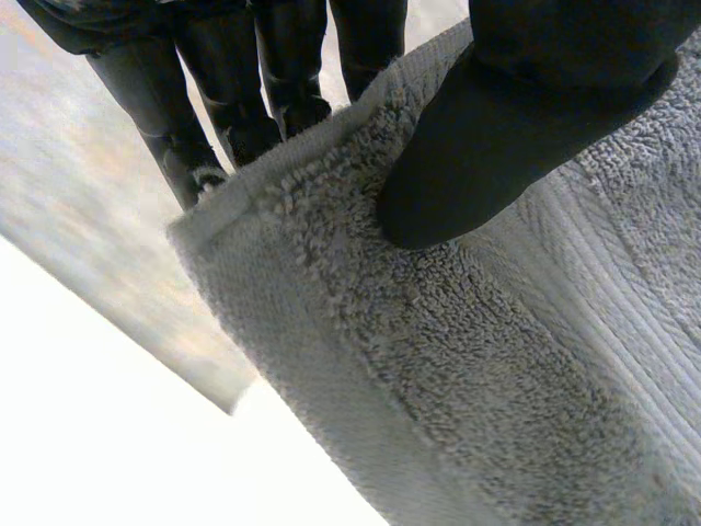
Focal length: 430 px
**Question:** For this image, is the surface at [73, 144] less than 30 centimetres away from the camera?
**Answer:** no

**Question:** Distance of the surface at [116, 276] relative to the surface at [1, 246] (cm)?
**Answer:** ~14.6 centimetres

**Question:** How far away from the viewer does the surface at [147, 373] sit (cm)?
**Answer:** ~62.9 centimetres

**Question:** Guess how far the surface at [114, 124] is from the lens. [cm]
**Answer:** ~59.1 centimetres

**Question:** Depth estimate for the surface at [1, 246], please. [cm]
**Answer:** ~58.3 centimetres

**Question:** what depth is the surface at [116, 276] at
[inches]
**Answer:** ~25.3 inches

